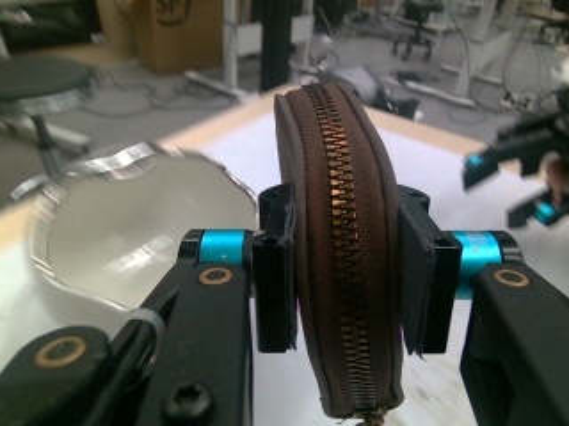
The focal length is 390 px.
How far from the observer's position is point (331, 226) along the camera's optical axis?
0.291 feet

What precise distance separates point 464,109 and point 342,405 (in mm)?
2749

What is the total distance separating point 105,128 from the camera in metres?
1.83

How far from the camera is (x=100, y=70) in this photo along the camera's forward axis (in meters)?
2.43

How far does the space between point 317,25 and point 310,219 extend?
3842mm

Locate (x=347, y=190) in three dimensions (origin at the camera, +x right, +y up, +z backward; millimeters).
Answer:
(15, 5, -90)

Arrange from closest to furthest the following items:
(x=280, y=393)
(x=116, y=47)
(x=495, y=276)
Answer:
(x=495, y=276) → (x=280, y=393) → (x=116, y=47)

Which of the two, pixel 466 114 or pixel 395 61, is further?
pixel 395 61

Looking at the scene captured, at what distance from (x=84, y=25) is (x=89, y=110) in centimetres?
83.0

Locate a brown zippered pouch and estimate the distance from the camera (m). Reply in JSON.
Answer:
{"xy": [338, 247], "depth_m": 0.088}

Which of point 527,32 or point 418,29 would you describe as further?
point 527,32

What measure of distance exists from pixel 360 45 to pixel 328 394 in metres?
3.74

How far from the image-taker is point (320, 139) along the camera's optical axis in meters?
0.10

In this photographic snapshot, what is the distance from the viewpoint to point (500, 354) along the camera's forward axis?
0.06 metres

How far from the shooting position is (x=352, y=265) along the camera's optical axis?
88mm

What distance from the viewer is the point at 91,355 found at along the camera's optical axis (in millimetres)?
57

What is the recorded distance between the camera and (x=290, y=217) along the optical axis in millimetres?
91

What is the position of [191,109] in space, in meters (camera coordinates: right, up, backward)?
(-0.496, 0.558, -2.098)
